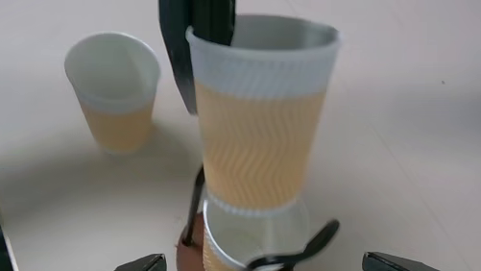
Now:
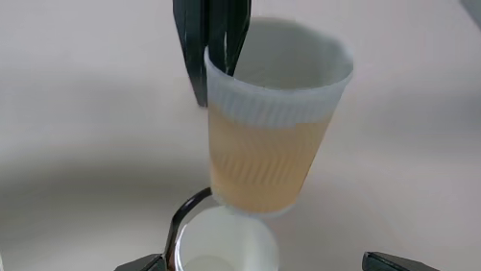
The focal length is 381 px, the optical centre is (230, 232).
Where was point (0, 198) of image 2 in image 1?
[12, 183]
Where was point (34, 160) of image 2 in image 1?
[43, 142]
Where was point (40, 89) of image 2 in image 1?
[42, 70]
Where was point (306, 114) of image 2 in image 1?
moved
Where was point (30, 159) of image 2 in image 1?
[39, 141]
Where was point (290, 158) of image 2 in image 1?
moved
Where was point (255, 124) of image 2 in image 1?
moved
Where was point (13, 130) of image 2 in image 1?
[19, 113]
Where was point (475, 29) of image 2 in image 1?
out of view
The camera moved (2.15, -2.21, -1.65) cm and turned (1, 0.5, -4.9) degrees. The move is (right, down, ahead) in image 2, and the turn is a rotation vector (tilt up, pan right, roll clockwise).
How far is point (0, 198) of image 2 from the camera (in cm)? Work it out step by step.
Match in image 1: (12, 183)
Lens distortion: small
Corrected for the turn = (12, 183) rotated by (-1, -0.5, 4.9) degrees = (13, 171)
Parallax in y = 171 - 198 = -27 px
Pixels from centre = 171 - 232 = -61 px
Depth = (focal length · move down - pixels from centre · move ahead) / parallax = (381 · (-2.21) - (-61) · (-1.65)) / (-27) = (-842.01 - 100.65) / (-27) = -942.66 / (-27) = 34.9 cm
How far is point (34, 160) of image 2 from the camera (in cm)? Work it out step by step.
Match in image 1: (43, 142)
Lens distortion: small
Corrected for the turn = (43, 142) rotated by (-1, -0.5, 4.9) degrees = (48, 133)
Parallax in y = 133 - 160 = -27 px
Pixels from centre = 133 - 232 = -99 px
Depth = (focal length · move down - pixels from centre · move ahead) / parallax = (381 · (-2.21) - (-99) · (-1.65)) / (-27) = (-842.01 - 163.35) / (-27) = -1005.36 / (-27) = 37.2 cm
